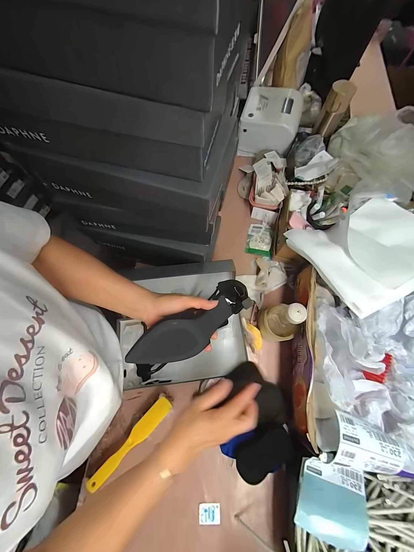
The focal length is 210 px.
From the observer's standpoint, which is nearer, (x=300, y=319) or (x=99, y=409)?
(x=99, y=409)

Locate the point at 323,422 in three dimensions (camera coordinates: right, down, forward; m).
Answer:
(0.227, 0.284, 0.416)

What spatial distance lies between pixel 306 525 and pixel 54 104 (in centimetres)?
68.9

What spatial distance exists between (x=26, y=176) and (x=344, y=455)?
5.118 ft

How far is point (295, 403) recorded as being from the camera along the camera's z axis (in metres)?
0.48

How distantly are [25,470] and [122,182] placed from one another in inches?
12.88

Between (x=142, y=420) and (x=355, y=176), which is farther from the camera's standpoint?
(x=355, y=176)

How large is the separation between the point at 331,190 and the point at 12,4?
69.7 centimetres

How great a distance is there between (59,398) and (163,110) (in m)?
0.33

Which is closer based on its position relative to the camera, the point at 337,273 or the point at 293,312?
the point at 293,312

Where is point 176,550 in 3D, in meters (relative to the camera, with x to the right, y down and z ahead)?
(-0.065, 0.592, 0.461)

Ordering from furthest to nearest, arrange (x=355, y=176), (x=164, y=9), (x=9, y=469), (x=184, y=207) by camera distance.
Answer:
1. (x=355, y=176)
2. (x=184, y=207)
3. (x=9, y=469)
4. (x=164, y=9)

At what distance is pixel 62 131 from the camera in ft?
0.84

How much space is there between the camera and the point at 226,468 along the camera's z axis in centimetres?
48.9

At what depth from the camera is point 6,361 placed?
0.19 m

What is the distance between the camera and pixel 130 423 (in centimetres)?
51.3

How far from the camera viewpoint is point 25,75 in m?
0.21

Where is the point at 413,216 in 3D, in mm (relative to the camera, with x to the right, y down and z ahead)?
(518, -150, 536)

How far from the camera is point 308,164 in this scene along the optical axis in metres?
0.67

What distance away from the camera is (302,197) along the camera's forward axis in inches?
24.27

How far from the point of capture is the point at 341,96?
1.922ft

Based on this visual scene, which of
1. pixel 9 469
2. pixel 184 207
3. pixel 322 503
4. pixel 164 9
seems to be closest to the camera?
pixel 164 9

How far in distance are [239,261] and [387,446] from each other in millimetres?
494
